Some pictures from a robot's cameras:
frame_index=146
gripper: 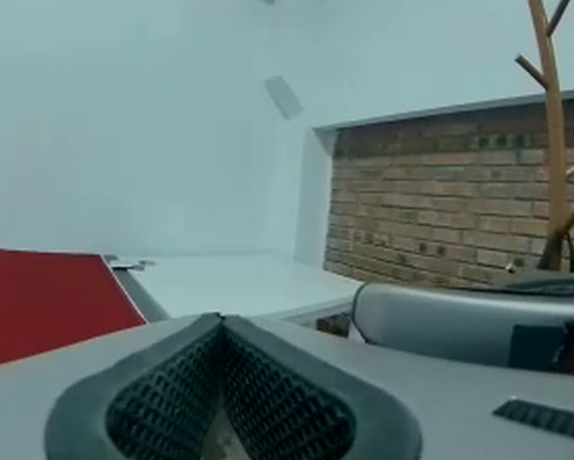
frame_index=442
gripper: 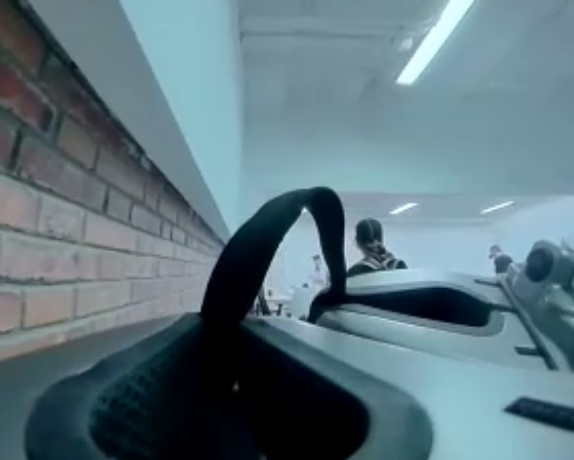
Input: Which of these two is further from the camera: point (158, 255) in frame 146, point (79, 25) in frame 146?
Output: Point (158, 255) in frame 146 is the farther one.
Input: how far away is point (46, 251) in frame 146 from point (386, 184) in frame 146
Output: I get 145 centimetres.
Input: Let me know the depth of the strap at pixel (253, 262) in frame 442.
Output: 11 centimetres.
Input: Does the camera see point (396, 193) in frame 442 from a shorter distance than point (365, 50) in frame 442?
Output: No.
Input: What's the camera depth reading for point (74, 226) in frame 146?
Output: About 102 centimetres from the camera.
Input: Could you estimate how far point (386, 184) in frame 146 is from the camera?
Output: The depth is 139 centimetres.
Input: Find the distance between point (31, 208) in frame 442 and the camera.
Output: I'd say 28 centimetres.
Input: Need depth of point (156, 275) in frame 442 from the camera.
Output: Depth: 83 centimetres.
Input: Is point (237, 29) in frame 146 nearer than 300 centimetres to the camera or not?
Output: Yes.
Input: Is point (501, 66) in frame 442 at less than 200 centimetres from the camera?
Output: No.
